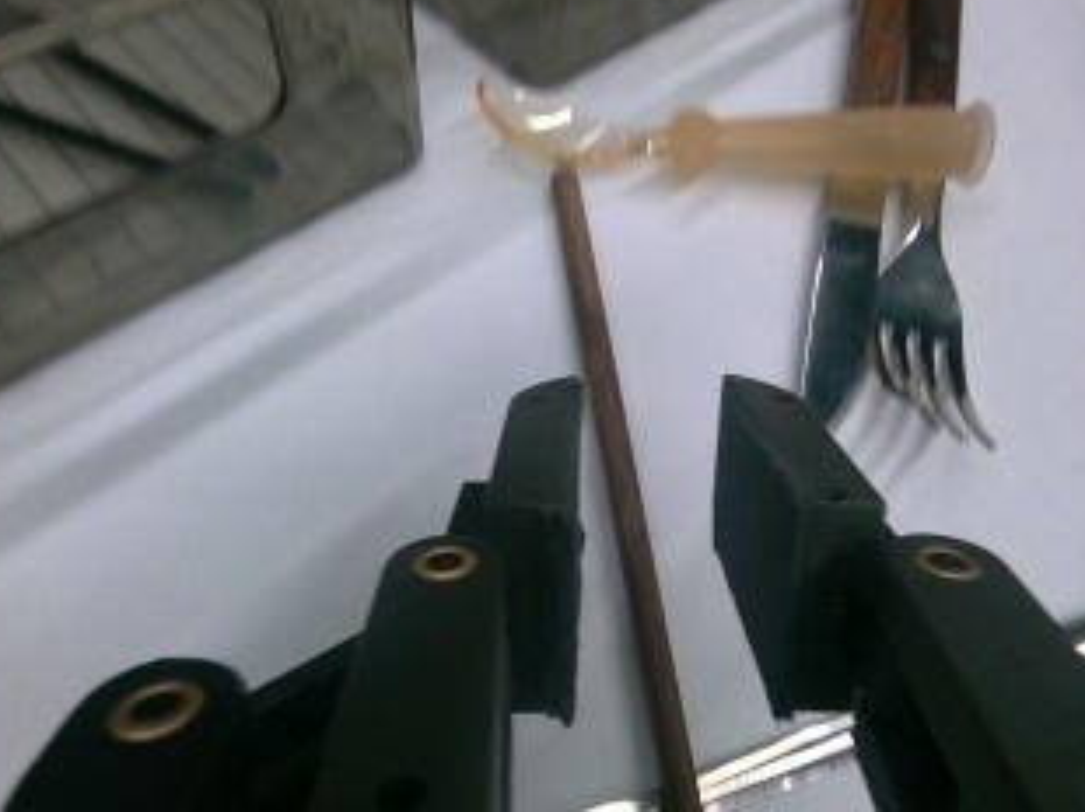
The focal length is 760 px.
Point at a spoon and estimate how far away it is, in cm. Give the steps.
Pixel: (897, 141)
Opposite edges: (493, 122), (989, 150)
Size in the image = √((989 − 493)² + (150 − 122)²) = 497 px
Physical size ≈ 12.6 cm
Depth = focal length × physical size ÷ size in the image = 760 × 12.6 ÷ 497 = 19.3 cm
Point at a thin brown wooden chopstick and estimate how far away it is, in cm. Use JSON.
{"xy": [635, 551], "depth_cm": 14.5}
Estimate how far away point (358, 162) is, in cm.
17.7
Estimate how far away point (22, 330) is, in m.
0.14
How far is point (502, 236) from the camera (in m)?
0.18
